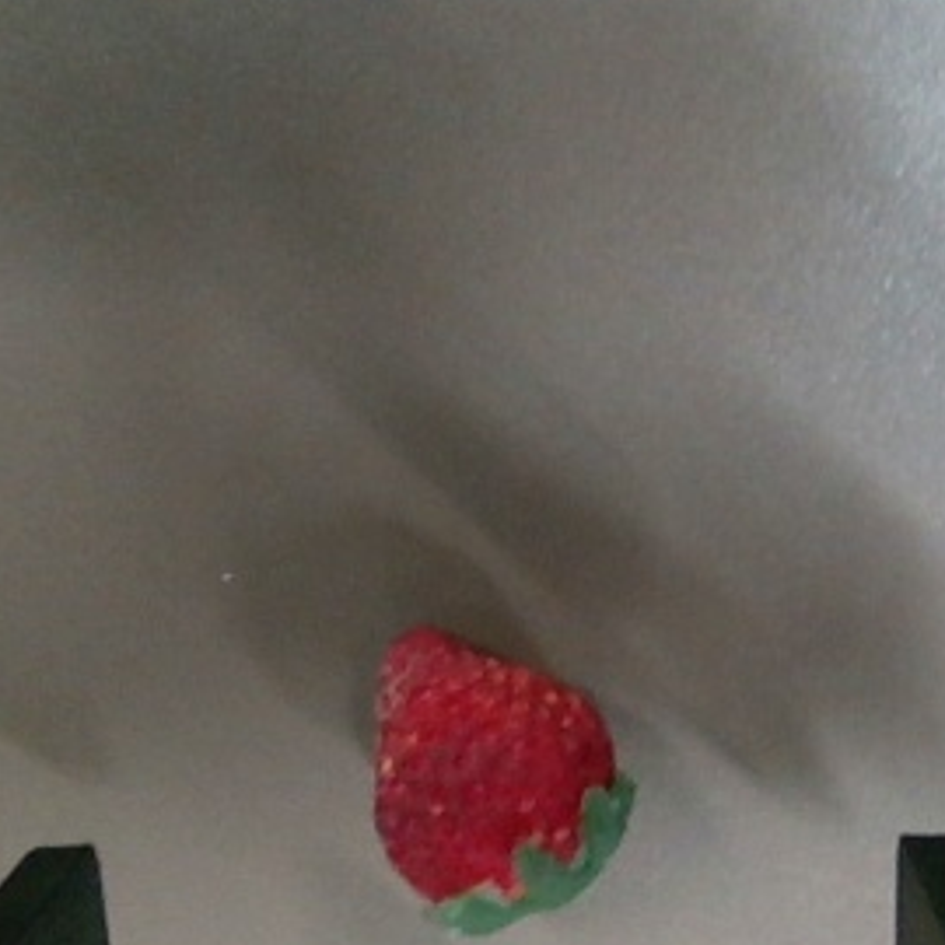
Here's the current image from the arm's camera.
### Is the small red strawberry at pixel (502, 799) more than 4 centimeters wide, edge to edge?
no

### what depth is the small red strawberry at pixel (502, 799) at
144 millimeters

